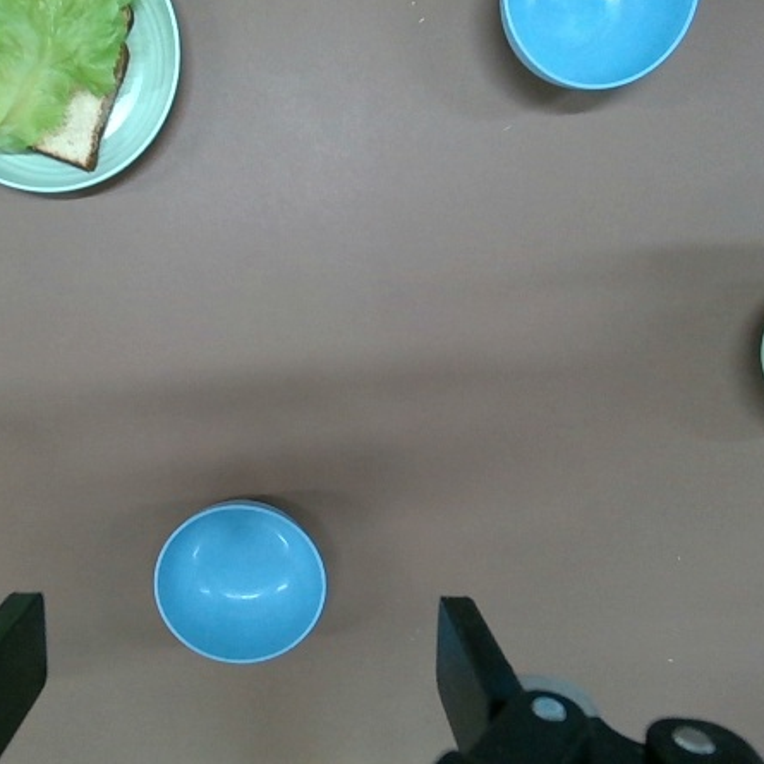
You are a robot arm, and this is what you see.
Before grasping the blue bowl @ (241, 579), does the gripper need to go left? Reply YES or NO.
YES

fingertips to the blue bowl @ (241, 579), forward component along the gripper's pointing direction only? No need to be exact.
about 386 mm

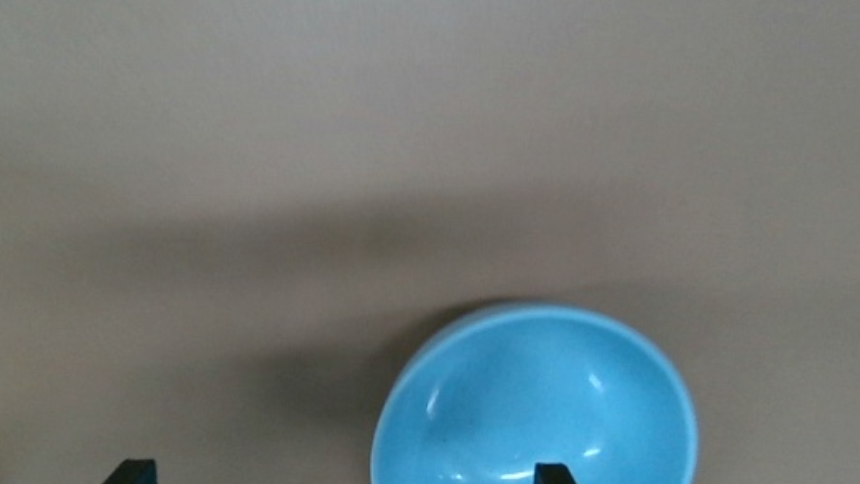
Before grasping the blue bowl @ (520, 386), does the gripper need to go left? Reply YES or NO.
NO

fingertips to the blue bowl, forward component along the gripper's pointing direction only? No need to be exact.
about 130 mm

